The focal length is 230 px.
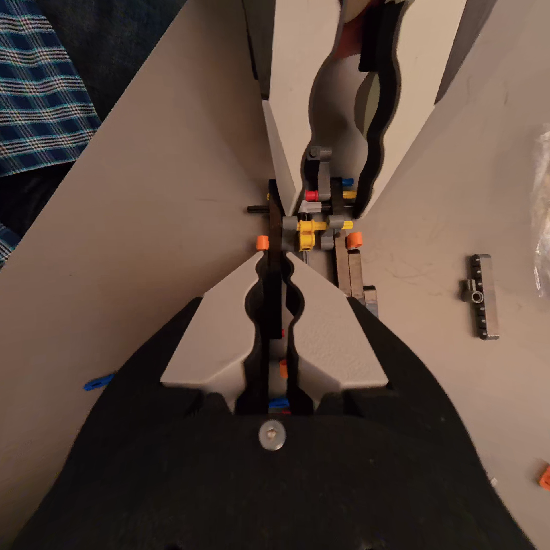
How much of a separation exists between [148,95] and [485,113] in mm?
237

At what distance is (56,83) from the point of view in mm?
195

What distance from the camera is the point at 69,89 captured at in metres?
0.200

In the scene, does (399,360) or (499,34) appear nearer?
(399,360)

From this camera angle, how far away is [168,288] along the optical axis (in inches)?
6.06

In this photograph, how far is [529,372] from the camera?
0.151 metres

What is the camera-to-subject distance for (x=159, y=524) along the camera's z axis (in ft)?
0.125

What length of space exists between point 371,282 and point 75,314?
0.197 m

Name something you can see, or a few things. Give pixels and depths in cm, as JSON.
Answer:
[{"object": "blue pin", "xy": [98, 382], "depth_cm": 14.5}, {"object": "grey connector", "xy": [469, 292], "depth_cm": 14.8}]

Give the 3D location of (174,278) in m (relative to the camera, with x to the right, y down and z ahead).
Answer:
(-0.067, 0.002, 0.154)

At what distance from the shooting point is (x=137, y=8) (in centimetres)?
21.0

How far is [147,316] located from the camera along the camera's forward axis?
0.500 feet

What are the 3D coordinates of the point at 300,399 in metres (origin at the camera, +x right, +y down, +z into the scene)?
(0.016, 0.078, 0.145)

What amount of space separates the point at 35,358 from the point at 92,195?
113 millimetres

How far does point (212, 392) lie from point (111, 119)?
19.6cm

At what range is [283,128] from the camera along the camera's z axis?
0.109 m

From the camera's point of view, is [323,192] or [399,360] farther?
[323,192]
